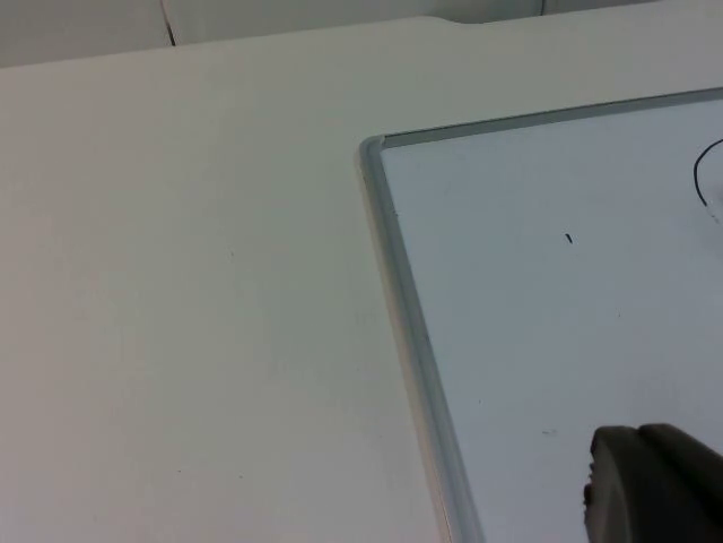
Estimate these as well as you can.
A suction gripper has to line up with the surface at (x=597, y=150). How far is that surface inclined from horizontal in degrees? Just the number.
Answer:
0
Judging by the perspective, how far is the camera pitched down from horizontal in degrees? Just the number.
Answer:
49
